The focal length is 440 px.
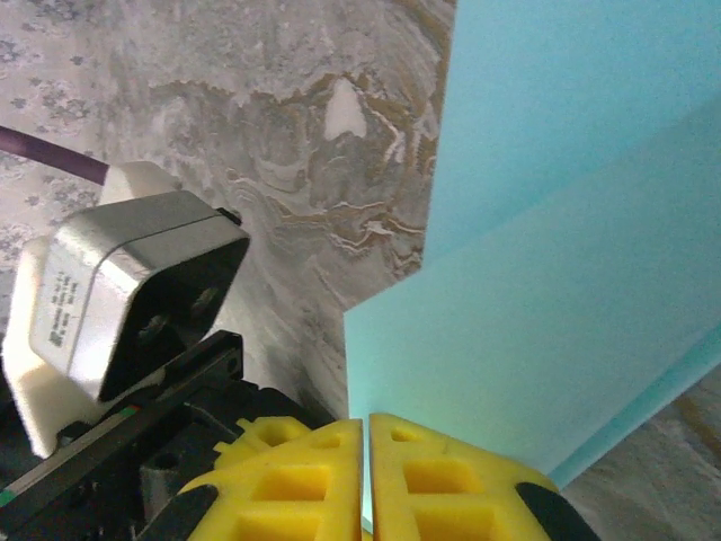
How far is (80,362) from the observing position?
0.096 metres

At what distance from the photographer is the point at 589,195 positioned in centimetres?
7.0

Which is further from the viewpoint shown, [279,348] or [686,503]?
[279,348]

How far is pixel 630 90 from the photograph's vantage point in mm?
67

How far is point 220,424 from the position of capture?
130 millimetres

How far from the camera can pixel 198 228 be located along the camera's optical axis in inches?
4.21

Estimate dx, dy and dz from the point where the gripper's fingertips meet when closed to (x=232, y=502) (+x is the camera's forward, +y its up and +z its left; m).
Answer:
(-0.033, 0.004, 0.019)

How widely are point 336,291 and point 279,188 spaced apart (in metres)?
0.051

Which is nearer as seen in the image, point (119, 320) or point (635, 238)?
point (635, 238)

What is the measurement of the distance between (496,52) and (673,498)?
8.6 cm

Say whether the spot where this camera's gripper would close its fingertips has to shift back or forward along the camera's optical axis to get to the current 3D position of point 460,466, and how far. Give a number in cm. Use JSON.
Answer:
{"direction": "back", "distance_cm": 2.3}

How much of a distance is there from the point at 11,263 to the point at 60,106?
0.203 meters

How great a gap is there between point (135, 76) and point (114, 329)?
33.7 centimetres

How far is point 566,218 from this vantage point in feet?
0.238

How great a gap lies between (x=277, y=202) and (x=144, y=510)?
0.365ft

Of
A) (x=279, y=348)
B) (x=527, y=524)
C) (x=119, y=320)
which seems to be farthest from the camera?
(x=279, y=348)

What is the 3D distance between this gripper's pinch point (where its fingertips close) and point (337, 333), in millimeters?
58

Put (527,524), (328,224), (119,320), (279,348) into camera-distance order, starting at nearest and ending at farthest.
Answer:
(527,524), (119,320), (328,224), (279,348)

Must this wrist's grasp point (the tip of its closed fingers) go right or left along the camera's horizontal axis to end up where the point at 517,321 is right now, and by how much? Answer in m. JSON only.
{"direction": "right", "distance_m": 0.027}

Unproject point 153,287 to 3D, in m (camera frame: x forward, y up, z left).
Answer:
(0.090, -0.004, 0.043)

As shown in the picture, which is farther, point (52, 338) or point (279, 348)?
point (279, 348)

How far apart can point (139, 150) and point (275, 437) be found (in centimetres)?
32.6

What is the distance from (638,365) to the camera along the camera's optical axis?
0.068 metres

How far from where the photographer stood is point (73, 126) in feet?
1.828

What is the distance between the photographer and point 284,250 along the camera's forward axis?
174 mm

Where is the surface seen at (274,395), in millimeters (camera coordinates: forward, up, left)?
(150, -42, 30)

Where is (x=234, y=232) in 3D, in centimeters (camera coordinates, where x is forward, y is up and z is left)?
(11.5, 1.0, 3.3)
